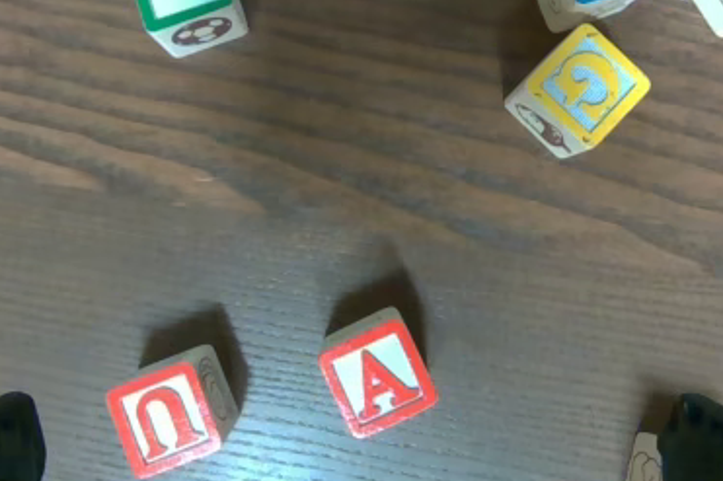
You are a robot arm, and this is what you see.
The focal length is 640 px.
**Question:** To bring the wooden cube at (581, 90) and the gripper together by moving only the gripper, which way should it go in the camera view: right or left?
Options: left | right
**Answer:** right

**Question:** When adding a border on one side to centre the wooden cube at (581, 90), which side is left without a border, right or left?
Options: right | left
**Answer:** left

